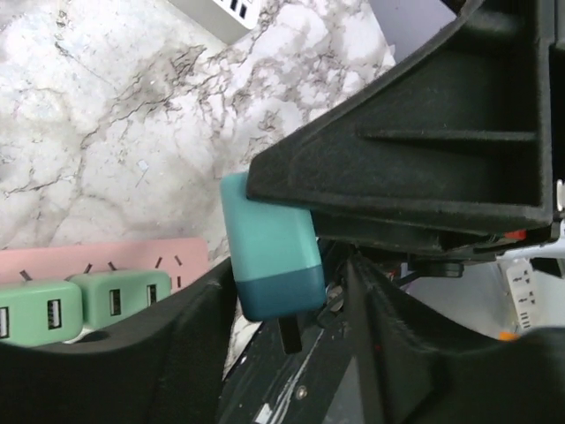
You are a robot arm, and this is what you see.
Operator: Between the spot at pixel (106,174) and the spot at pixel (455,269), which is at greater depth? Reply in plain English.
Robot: That's the spot at pixel (455,269).
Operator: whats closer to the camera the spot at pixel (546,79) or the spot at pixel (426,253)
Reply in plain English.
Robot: The spot at pixel (546,79), by the look of it.
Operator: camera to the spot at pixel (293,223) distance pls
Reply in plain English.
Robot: Somewhere near 11.5 centimetres.
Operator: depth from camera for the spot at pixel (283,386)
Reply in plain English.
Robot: 34.5 centimetres or so.
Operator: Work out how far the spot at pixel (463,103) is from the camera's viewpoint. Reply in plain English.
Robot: Looks like 11.3 centimetres.
